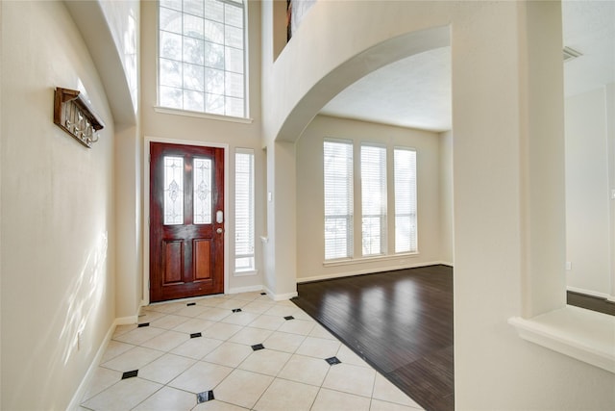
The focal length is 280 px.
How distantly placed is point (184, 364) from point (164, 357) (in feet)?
0.82

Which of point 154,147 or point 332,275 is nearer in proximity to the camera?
point 154,147

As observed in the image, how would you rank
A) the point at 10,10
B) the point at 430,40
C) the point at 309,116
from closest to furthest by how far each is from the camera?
the point at 10,10 → the point at 430,40 → the point at 309,116

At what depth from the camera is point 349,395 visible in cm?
193

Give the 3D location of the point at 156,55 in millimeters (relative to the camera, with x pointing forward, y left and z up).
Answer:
(3891, 2115, 2095)

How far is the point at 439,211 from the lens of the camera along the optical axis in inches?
248

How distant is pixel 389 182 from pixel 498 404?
4.73m

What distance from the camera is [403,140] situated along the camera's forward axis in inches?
231

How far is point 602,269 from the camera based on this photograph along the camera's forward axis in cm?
388

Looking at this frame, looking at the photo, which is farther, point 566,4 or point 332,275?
point 332,275

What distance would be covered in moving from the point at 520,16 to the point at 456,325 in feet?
4.64

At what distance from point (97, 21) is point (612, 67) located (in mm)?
5265

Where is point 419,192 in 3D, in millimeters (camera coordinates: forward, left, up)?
(6074, -2442, 273)

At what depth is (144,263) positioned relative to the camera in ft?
12.2

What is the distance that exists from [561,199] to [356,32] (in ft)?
5.73

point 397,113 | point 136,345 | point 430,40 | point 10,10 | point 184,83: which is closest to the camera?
point 10,10

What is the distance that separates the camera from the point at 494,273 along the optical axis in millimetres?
1237

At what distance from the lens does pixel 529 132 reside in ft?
3.73

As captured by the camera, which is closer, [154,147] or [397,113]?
[154,147]

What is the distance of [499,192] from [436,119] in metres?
4.68

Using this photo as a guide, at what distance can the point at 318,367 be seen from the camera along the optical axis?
7.45ft

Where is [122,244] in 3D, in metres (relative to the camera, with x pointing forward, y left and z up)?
(3.19, 2.12, -0.44)

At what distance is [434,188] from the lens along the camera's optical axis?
6.26 meters
